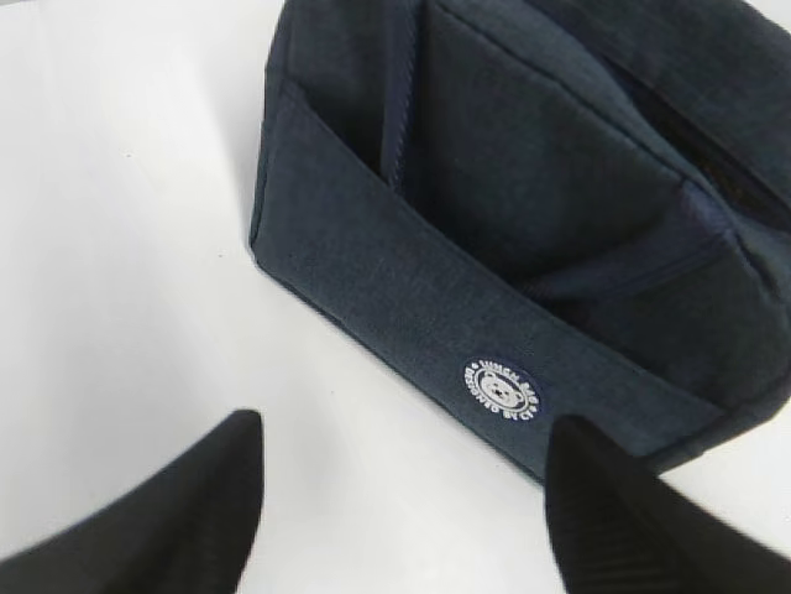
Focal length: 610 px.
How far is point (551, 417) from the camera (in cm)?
25.6
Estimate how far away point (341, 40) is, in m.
0.225
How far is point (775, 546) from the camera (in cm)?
31.7
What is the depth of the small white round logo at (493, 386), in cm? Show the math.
Physical size ≈ 3.4 cm
Opposite edges: (465, 375), (538, 405)
Apparent size = √((538 − 465)² + (405 − 375)²) = 79 px
Depth = focal length × physical size / apparent size = 610 × 3.4 / 79 = 26.3 cm
